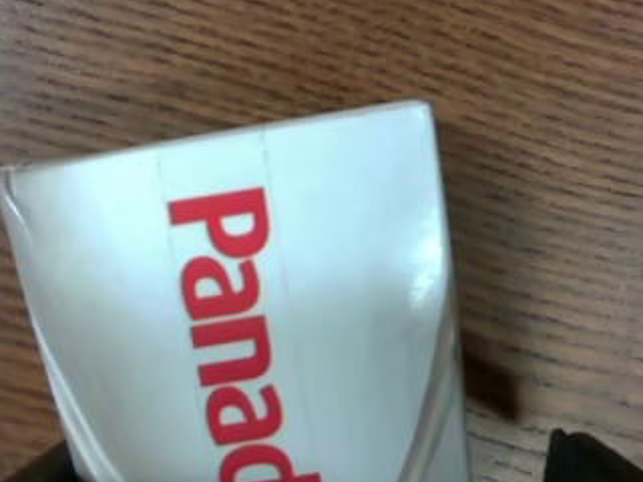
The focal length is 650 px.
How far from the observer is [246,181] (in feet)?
0.22

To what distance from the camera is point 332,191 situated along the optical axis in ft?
0.22

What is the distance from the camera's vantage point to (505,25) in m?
0.09

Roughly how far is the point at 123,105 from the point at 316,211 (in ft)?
0.14

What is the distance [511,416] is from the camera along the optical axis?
4.16 inches

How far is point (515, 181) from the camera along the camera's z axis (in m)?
0.10

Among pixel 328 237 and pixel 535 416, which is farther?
pixel 535 416

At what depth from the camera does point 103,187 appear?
0.219 feet

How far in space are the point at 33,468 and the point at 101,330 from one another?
0.072 feet

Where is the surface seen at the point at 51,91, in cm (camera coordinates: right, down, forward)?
(-3.9, -2.2, 9.5)

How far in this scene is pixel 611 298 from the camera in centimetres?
10.2

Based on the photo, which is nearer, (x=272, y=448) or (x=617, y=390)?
(x=272, y=448)

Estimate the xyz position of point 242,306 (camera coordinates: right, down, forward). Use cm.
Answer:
(-0.8, 0.7, 6.8)

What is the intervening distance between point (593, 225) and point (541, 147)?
15 mm

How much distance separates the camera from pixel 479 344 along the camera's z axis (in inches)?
4.05

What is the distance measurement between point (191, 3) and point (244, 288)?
0.05m

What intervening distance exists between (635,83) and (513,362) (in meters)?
0.05

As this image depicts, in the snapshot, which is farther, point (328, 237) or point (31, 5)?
point (31, 5)

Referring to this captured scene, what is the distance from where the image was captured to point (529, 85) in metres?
0.10

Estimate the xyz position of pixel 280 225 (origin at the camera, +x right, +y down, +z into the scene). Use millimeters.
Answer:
(-4, -2, 67)

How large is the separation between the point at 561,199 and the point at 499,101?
0.71 inches
